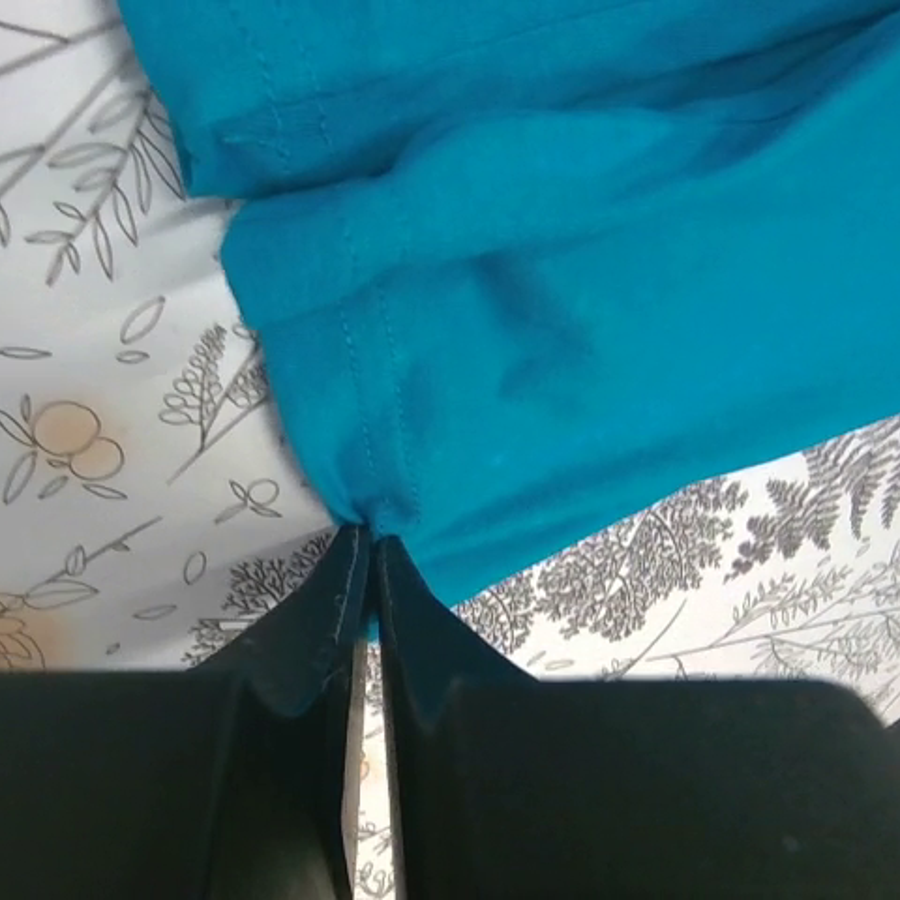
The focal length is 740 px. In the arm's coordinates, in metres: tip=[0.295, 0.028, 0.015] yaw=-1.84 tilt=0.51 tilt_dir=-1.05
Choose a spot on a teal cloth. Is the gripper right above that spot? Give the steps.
Teal cloth: at (570, 261)
Going straight down, the gripper lands at: (368, 545)
Gap right in the image ≈ 0.039 m
Gap up in the image ≈ 0.054 m
Image right, in the arm's axes = (cos(yaw), sin(yaw)) = (cos(-1.84), sin(-1.84)) = (-0.266, -0.964)
Image up, in the arm's axes = (-sin(yaw), cos(yaw)) = (0.964, -0.266)
Move = gap right × image right + gap up × image up = 0.039 × (-0.266, -0.964) + 0.054 × (0.964, -0.266) = (0.042, -0.052) m
Goal = tip + move = (0.295, 0.028) + (0.042, -0.052) = (0.337, -0.024) m
Distance to move = √(0.042² + (-0.052)²) = 0.067 m
Lined up (within 0.02 m)? 0.067 ≥ 0.02, so no
